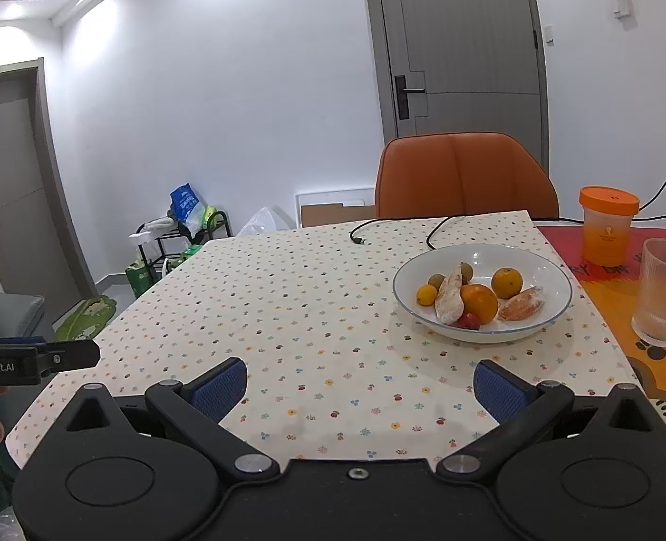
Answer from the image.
Checking: how far is the dotted tablecloth near (x=300, y=305) from my camera right now?
[A] 46.6 cm
[B] 79.4 cm
[C] 16.1 cm
[D] 27.4 cm
A

the depth at the orange-lidded jar near (x=607, y=230)?
[A] 18.6 cm
[B] 40.2 cm
B

Judging from the image, how far is the white bowl near (x=547, y=266) from the peeled segment near (x=448, y=295)?
[A] 20.4 cm
[B] 28.7 cm
[C] 40.4 cm
[D] 14.5 cm
D

How much distance separates the camera from the orange chair near (x=465, y=176)?
[A] 35.9 cm
[B] 82.0 cm
[C] 54.3 cm
B

